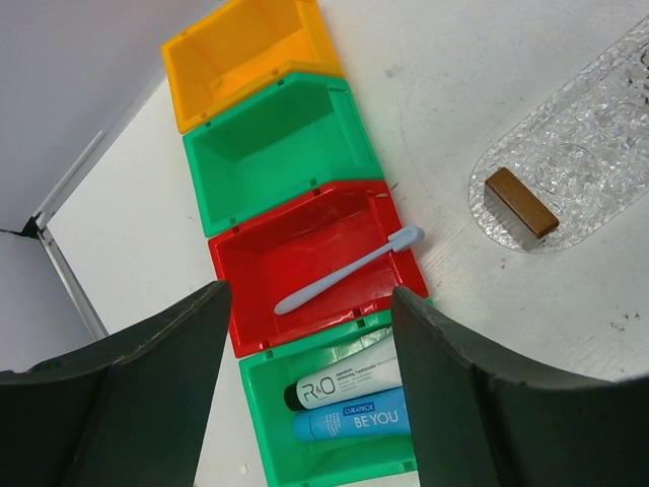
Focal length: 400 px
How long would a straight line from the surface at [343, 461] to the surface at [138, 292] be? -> 34.0 cm
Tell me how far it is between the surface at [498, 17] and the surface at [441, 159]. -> 15.7 cm
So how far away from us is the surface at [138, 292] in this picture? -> 52.2 cm
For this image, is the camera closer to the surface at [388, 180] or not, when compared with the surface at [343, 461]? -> no
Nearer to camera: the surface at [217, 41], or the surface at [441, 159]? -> the surface at [441, 159]
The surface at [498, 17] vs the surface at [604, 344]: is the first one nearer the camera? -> no
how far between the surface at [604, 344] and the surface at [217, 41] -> 50.1 cm
